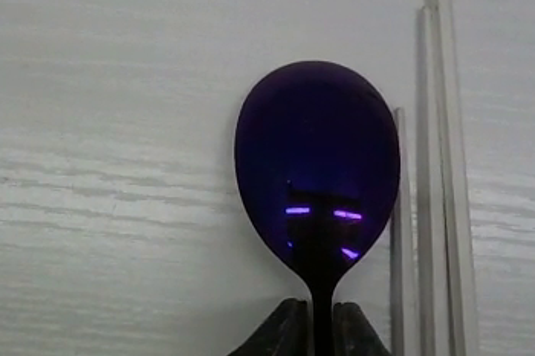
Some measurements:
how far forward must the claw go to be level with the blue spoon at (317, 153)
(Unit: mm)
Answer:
19
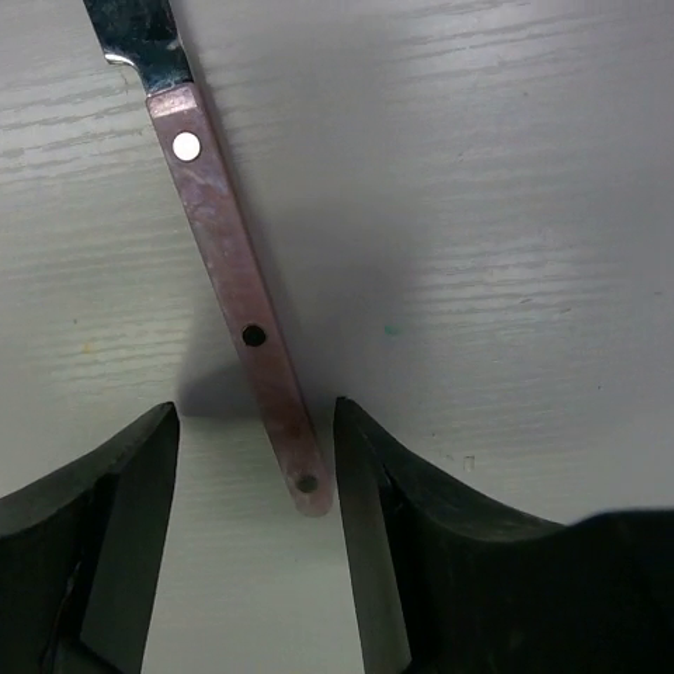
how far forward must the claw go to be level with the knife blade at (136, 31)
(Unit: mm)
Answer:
43
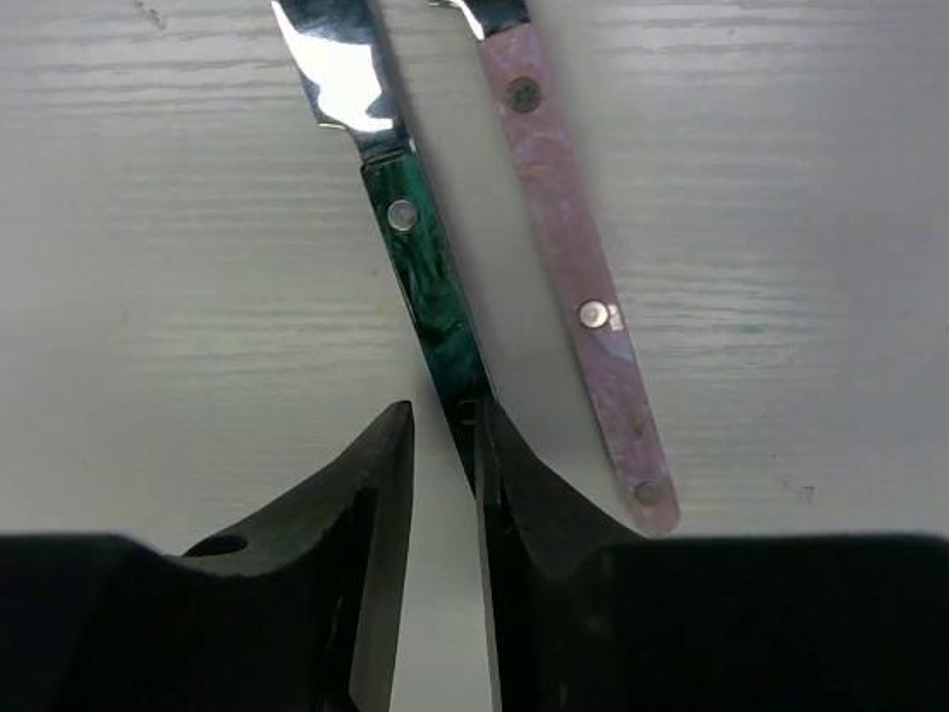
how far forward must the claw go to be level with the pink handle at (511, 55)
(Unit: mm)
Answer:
41
